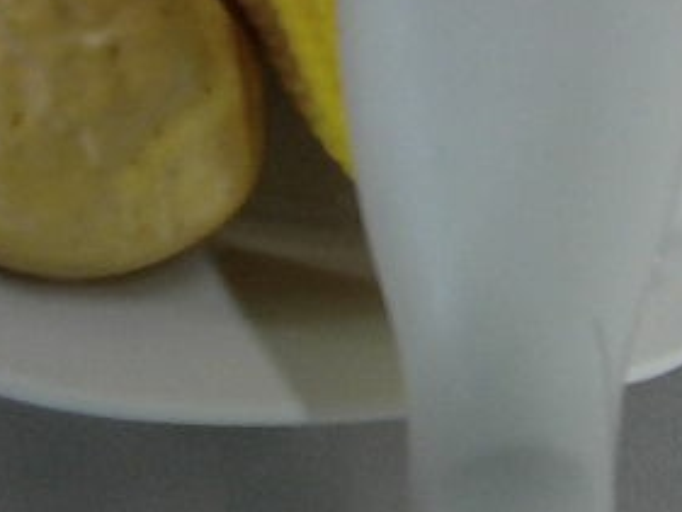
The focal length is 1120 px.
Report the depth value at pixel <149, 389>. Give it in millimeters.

About 166mm.

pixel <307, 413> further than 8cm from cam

Yes

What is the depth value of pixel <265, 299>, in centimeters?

Somewhere near 18.5cm.

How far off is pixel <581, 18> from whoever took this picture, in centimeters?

Close to 11.2cm.

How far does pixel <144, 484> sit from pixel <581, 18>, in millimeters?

That's roughly 156mm.

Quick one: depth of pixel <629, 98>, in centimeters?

Looks like 11.6cm.

